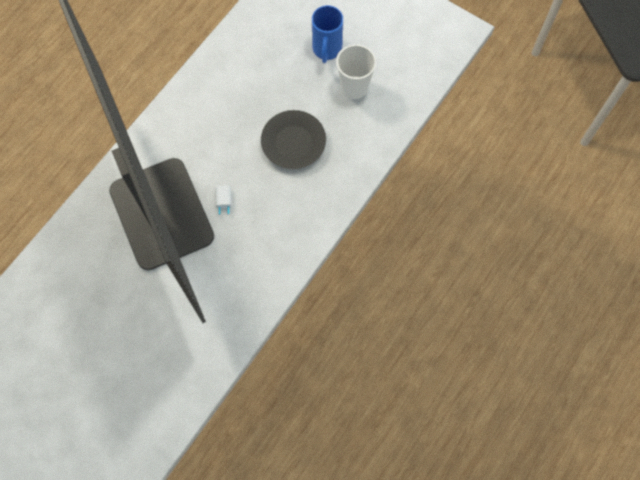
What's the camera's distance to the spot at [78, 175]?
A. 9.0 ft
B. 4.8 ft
A.
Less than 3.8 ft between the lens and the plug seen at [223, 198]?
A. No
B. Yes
A.
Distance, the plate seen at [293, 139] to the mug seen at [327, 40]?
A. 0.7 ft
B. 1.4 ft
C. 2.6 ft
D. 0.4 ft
A.
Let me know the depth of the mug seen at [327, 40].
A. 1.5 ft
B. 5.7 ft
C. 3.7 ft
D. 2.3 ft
B.
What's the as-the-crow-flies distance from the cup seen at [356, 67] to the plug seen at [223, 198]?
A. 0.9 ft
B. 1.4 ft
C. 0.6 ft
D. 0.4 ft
B.
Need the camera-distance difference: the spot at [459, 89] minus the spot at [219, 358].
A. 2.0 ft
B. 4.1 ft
B.
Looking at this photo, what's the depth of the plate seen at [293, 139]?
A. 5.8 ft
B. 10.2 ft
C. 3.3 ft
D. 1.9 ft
A.
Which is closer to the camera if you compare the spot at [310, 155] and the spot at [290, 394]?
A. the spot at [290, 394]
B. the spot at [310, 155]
B.
